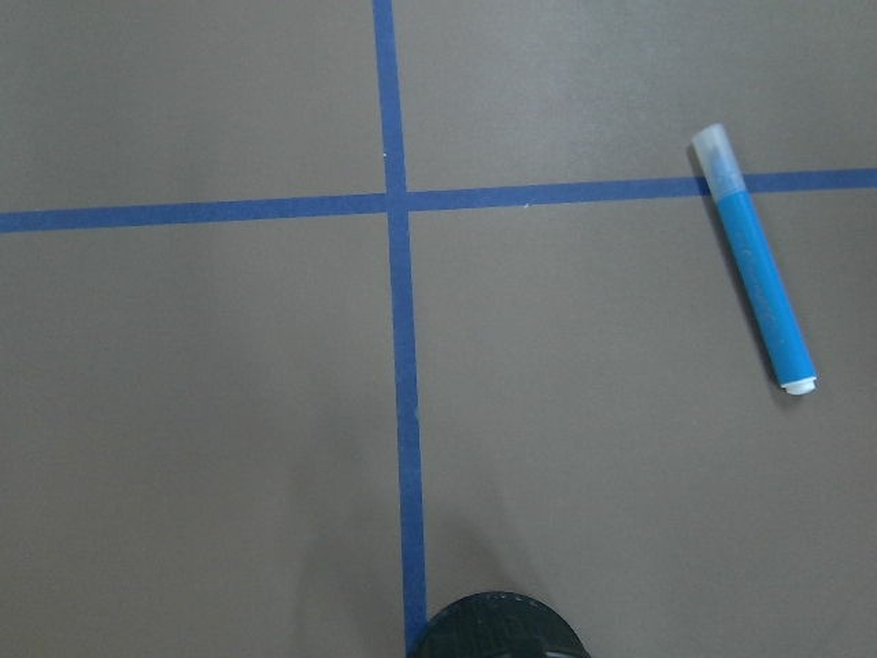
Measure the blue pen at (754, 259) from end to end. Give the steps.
Physical size ~ 13.4 cm
Opposite edges: (706, 127), (803, 394)
Apparent size = sqrt((803 - 706)**2 + (394 - 127)**2) = 284 px
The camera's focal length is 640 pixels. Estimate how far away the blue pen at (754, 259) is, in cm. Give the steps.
Depth = focal length * physical size / apparent size = 640 * 13.4 / 284 = 30.2 cm
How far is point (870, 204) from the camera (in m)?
0.316
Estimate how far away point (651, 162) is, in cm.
31.7
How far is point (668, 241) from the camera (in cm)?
31.0
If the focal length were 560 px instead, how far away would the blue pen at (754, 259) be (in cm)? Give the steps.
Depth = focal length * physical size / apparent size = 560 * 13.4 / 284 = 26.4 cm
